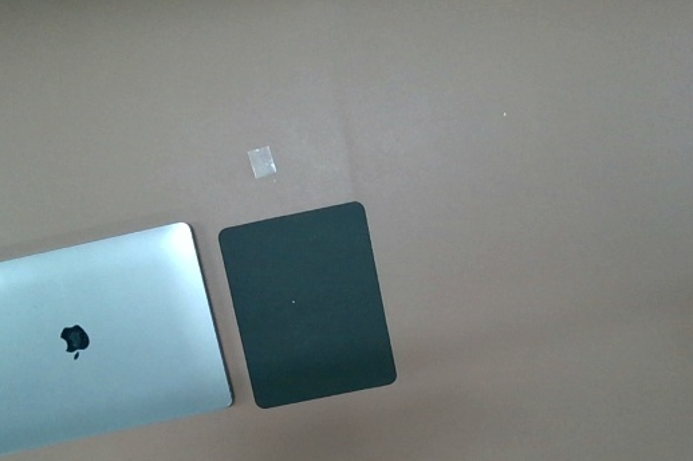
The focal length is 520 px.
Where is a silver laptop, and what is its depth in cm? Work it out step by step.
Pixel: (85, 339)
Endpoints: (57, 249), (98, 432)
Apparent span = √((98 - 57)² + (432 - 249)²) = 188 px
True span ≈ 21.1 cm
Distance = focal length · true span / apparent span = 520 · 21.1 / 188 = 58.4 cm
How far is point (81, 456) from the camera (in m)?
0.601
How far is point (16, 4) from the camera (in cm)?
54.4
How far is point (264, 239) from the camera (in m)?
0.571
